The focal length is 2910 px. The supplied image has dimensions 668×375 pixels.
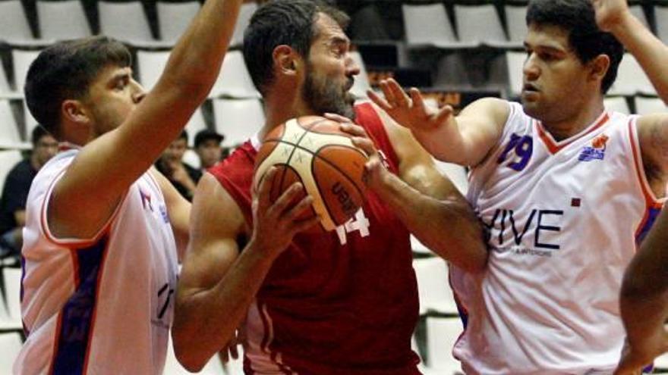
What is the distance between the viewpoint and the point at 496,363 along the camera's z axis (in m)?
9.24

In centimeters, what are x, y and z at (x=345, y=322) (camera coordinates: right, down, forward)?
(4, 42, 910)

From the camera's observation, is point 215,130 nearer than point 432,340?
No

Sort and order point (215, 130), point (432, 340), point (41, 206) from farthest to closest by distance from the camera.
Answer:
1. point (215, 130)
2. point (432, 340)
3. point (41, 206)

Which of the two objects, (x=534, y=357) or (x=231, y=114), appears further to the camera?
(x=231, y=114)

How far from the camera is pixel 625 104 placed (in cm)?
2169

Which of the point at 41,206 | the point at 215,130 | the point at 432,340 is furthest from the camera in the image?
the point at 215,130

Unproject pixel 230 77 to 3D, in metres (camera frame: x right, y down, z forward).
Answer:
(-0.79, -0.84, 22.27)

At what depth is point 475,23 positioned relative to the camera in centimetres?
2520

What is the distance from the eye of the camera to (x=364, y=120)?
372 inches

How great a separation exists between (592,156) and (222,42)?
6.14ft

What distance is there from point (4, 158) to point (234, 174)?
995 cm

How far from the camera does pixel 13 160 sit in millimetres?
19031

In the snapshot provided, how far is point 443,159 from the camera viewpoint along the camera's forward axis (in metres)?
9.10

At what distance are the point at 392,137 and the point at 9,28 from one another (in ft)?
46.1

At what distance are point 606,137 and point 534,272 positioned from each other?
497 mm

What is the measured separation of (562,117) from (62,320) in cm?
173

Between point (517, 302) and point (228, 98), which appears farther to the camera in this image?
point (228, 98)

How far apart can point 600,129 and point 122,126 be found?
1.91m

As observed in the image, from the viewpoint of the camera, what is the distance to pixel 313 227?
9.07 m

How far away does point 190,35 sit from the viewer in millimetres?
7691

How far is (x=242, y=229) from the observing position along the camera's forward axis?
9102 millimetres

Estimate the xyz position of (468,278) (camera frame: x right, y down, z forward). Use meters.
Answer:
(0.44, 0.30, 9.48)
